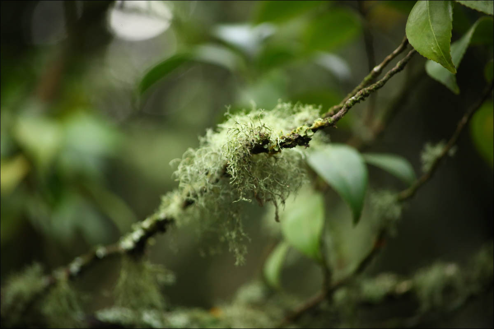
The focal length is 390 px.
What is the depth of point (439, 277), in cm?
41.7
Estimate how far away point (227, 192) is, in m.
0.257
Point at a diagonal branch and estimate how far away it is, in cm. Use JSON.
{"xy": [164, 221], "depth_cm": 28.0}
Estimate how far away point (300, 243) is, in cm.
30.5
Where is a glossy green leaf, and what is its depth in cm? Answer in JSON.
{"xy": [343, 173], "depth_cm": 28.5}
